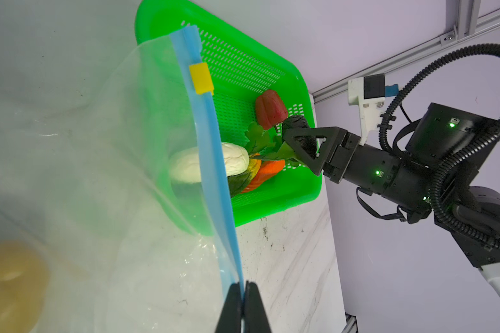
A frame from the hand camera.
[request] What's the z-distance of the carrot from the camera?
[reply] 16.8 inches
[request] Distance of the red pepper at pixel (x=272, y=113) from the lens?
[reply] 18.0 inches
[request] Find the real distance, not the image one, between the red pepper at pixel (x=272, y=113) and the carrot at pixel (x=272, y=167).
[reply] 4.4 inches
